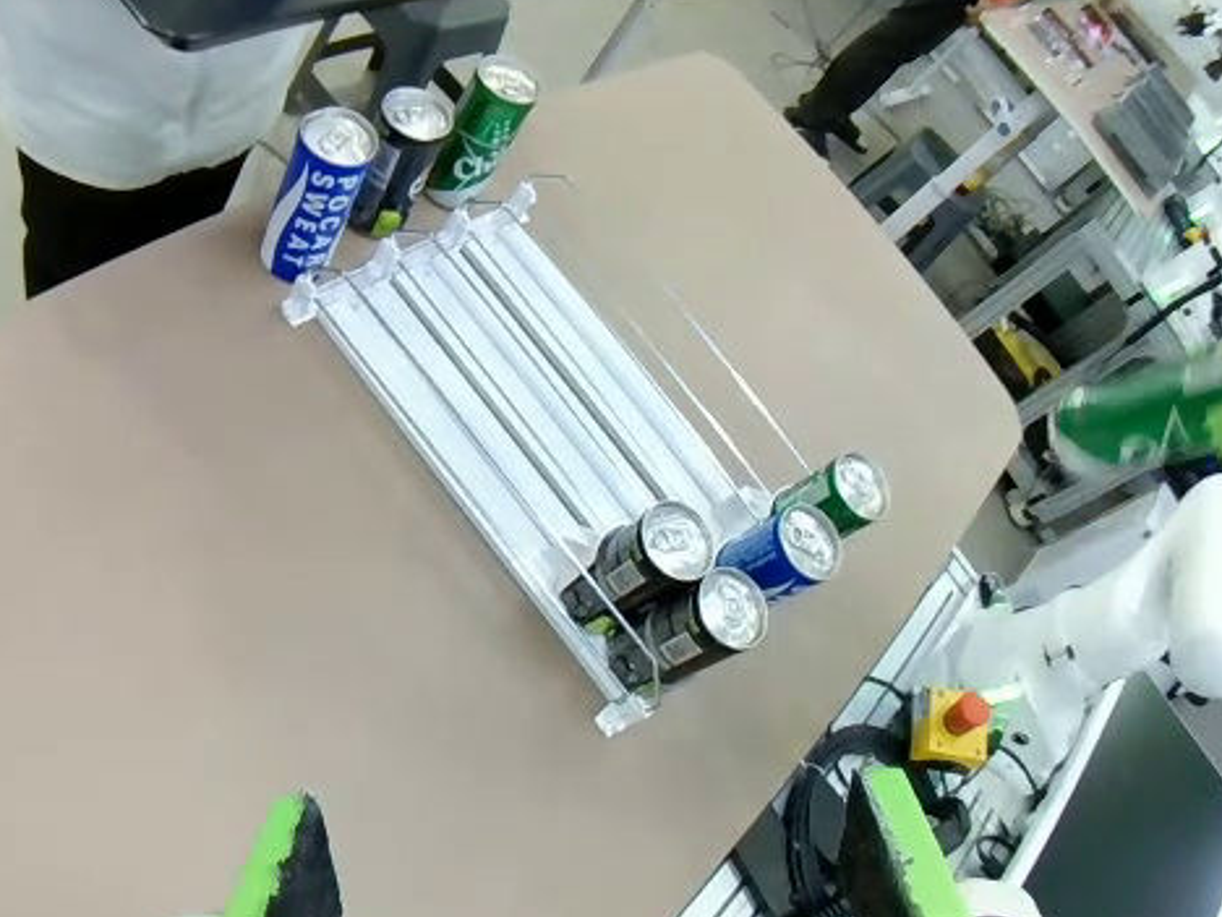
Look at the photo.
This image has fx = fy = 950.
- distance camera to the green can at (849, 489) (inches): 24.2
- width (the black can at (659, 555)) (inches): 2.0
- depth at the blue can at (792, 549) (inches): 22.6
